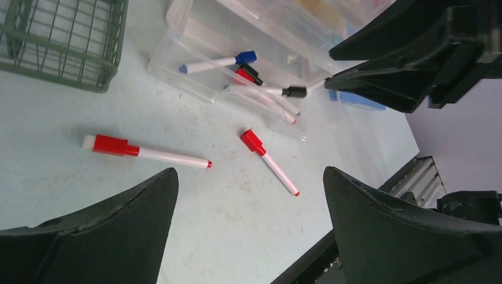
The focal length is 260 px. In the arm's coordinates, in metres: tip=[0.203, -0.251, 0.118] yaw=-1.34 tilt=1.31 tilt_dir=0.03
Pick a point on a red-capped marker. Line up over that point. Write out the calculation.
Red-capped marker: at (250, 138)
Where the gripper would land: (175, 197)
Error right in the picture ≈ 0.076 m
Error up in the picture ≈ 0.073 m
Picture right, in the arm's axes = (cos(yaw), sin(yaw)) = (cos(-1.34), sin(-1.34)) = (0.229, -0.973)
Picture up, in the arm's axes = (-sin(yaw), cos(yaw)) = (0.973, 0.229)
Move = error right × picture right + error up × picture up = 0.076 × (0.229, -0.973) + 0.073 × (0.973, 0.229) = (0.088, -0.057) m
Target = tip + move = (0.203, -0.251) + (0.088, -0.057) = (0.291, -0.308) m
Length of the move = √(0.088² + (-0.057)²) = 0.105 m
Lined up before moving (within 0.02 m)? 0.105 ≥ 0.02, so no
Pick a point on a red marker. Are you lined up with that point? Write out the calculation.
Red marker: at (105, 144)
Where the gripper would land: (175, 197)
Error right in the picture ≈ -0.066 m
Error up in the picture ≈ 0.034 m
Picture right, in the arm's axes = (cos(yaw), sin(yaw)) = (cos(-1.34), sin(-1.34)) = (0.229, -0.973)
Picture up, in the arm's axes = (-sin(yaw), cos(yaw)) = (0.973, 0.229)
Move = error right × picture right + error up × picture up = -0.066 × (0.229, -0.973) + 0.034 × (0.973, 0.229) = (0.018, 0.072) m
Target = tip + move = (0.203, -0.251) + (0.018, 0.072) = (0.221, -0.179) m
Length of the move = √(0.018² + 0.072²) = 0.074 m
Lined up (within 0.02 m)? 0.074 ≥ 0.02, so no
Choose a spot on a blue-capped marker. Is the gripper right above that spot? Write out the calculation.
Blue-capped marker: at (246, 57)
Where the gripper would land: (175, 197)
Error right in the picture ≈ 0.061 m
Error up in the picture ≈ 0.172 m
Picture right, in the arm's axes = (cos(yaw), sin(yaw)) = (cos(-1.34), sin(-1.34)) = (0.229, -0.973)
Picture up, in the arm's axes = (-sin(yaw), cos(yaw)) = (0.973, 0.229)
Move = error right × picture right + error up × picture up = 0.061 × (0.229, -0.973) + 0.172 × (0.973, 0.229) = (0.181, -0.020) m
Target = tip + move = (0.203, -0.251) + (0.181, -0.020) = (0.384, -0.271) m
Length of the move = √(0.181² + (-0.020)²) = 0.182 m
Lined up (within 0.02 m)? 0.182 ≥ 0.02, so no
